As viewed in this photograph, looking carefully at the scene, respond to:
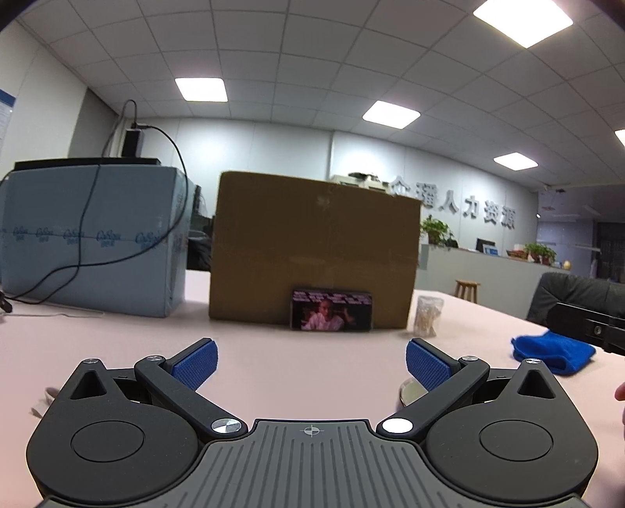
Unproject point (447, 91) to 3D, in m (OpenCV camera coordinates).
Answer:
(1.435, -1.920, 2.465)

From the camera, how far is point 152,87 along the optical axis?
271.3 centimetres

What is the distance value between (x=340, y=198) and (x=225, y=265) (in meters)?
0.256

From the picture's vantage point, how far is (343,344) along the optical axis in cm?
48.3

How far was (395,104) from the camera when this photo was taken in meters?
3.026

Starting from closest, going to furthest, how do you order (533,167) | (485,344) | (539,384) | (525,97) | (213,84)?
(539,384) → (485,344) → (525,97) → (213,84) → (533,167)

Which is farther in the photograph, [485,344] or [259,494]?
[485,344]

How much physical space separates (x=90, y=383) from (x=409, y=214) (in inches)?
23.98

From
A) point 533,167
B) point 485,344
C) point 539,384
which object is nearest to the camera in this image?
point 539,384

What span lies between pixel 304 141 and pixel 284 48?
202.5 cm

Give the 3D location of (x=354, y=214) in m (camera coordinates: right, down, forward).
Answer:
(0.081, -0.110, 0.567)

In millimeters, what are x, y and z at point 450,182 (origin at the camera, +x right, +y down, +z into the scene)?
(2413, -1557, 4606)

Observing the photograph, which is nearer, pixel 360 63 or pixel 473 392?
pixel 473 392

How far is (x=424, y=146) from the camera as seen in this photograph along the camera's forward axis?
13.918ft

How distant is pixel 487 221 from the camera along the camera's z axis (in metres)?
4.794

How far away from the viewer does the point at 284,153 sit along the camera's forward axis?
4.108 meters

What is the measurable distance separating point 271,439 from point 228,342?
405 millimetres

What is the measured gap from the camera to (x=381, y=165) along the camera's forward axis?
436.9 cm

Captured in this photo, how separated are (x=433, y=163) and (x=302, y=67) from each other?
300.4 cm

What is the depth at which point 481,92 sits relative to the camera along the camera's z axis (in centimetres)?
228.0

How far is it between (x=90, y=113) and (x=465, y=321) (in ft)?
14.635

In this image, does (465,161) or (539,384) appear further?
(465,161)

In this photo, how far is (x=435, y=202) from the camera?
459.1 centimetres
